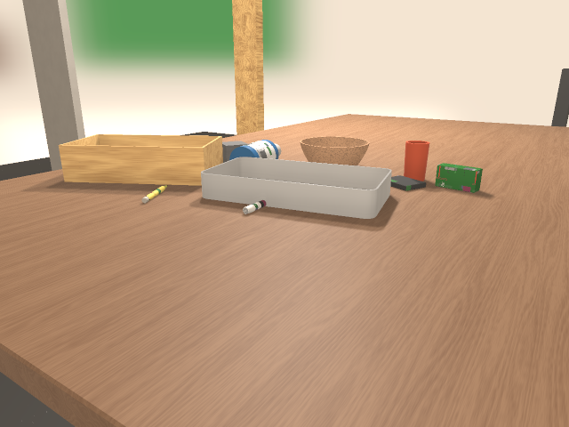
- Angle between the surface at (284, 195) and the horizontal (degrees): 90
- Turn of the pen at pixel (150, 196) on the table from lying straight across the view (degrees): 82
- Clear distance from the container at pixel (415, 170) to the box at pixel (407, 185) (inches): 0.3
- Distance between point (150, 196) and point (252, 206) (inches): 6.9
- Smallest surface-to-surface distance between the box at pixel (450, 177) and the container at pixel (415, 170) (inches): 1.2
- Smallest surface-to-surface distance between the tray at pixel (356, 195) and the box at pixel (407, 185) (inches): 1.4
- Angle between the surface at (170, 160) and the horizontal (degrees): 90
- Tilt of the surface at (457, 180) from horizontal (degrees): 90
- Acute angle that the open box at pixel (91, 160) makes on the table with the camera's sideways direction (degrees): 6
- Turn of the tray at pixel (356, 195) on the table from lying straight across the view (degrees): 22
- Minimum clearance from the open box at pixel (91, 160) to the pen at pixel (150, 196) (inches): 0.8
